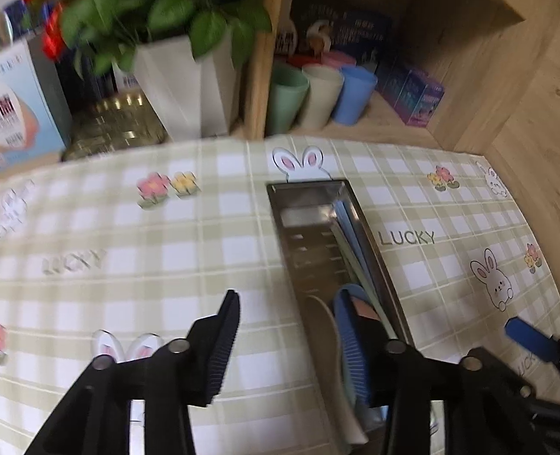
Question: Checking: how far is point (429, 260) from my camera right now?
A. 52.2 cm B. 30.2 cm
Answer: B

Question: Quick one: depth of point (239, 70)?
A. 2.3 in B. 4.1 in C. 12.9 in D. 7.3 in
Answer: C

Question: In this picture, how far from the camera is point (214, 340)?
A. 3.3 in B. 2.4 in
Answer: A

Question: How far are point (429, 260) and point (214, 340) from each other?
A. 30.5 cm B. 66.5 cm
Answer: A

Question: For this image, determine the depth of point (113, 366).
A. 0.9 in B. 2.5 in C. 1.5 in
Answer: B

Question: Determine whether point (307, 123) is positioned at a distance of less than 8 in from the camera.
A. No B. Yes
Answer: A

